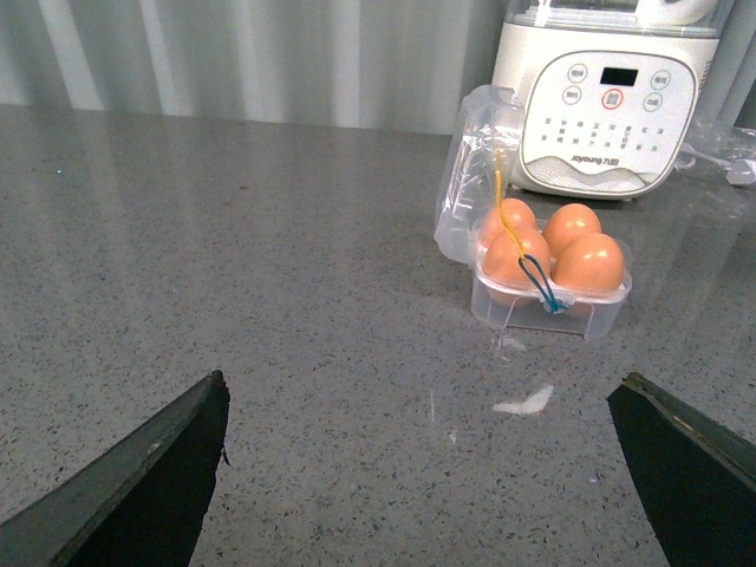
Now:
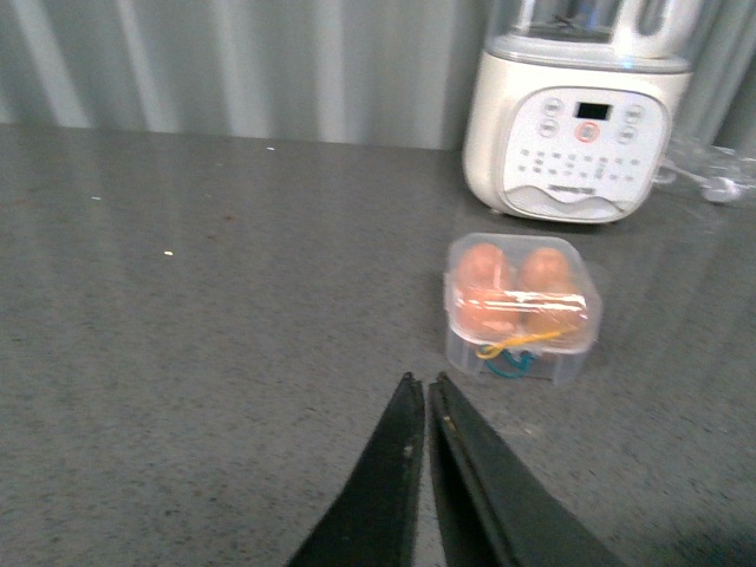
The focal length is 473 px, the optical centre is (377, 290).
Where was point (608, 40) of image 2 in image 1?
[633, 9]
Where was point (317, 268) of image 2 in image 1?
[334, 232]
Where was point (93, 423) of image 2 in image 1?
[103, 363]
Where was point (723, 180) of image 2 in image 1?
[747, 162]
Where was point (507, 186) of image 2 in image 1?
[528, 157]
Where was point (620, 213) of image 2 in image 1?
[645, 185]
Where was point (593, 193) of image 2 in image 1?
[617, 163]
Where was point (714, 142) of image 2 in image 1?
[735, 126]
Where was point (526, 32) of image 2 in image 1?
[548, 2]
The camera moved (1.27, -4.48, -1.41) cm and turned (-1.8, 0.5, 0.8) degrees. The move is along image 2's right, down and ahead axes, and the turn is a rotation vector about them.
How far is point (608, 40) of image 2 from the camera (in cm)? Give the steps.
Same point in image 1: (633, 9)
Lens distortion: small
Without the rotation = (633, 9) rotated by (1.8, -0.5, -0.8) degrees = (629, -14)
Parallax in y = -14 − 40 = -54 px
Pixels from centre = -14 − 290 = -304 px
Depth = (focal length × move down − pixels from centre × move ahead) / parallax = (473 × (-4.48) − (-304) × (-1.41)) / (-54) = (-2119.04 − 428.64) / (-54) = -2547.68 / (-54) = 47.2 cm
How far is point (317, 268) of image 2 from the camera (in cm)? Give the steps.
Same point in image 1: (334, 232)
Lens distortion: small
Without the rotation = (334, 232) rotated by (1.8, -0.5, -0.8) degrees = (329, 217)
Parallax in y = 217 − 268 = -51 px
Pixels from centre = 217 − 290 = -73 px
Depth = (focal length × move down − pixels from centre × move ahead) / parallax = (473 × (-4.48) − (-73) × (-1.41)) / (-51) = (-2119.04 − 102.93) / (-51) = -2221.97 / (-51) = 43.6 cm
